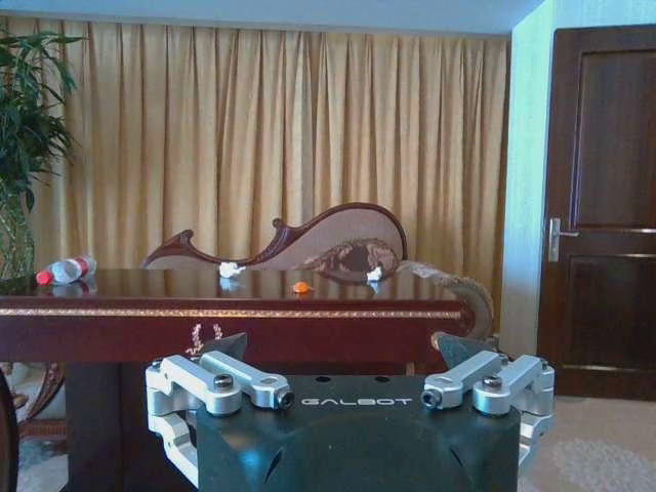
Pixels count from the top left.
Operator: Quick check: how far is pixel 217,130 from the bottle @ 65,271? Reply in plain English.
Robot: Looks like 2.17 m.
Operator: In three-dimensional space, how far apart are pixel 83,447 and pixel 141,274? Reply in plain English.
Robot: I get 0.66 m.
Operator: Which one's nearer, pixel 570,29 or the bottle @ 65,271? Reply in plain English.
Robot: It's the bottle @ 65,271.
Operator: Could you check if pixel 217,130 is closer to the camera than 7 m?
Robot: yes
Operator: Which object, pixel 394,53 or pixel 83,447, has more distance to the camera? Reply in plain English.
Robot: Farther: pixel 394,53
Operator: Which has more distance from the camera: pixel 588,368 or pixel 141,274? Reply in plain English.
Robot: Pixel 588,368, by depth.
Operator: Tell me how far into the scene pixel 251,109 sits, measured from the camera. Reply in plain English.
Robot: It's roughly 2.97 m from the lens.
